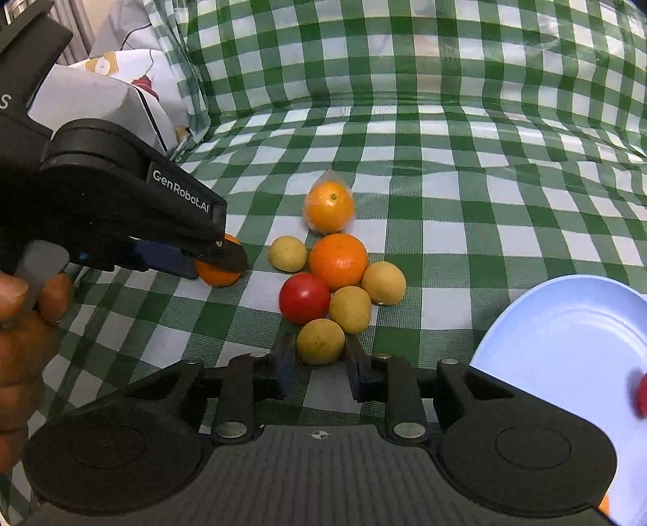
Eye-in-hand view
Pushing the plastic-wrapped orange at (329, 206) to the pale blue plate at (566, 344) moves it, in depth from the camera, closer
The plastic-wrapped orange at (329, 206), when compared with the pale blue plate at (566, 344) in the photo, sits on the left.
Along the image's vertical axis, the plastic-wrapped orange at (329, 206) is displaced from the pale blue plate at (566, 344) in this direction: up.
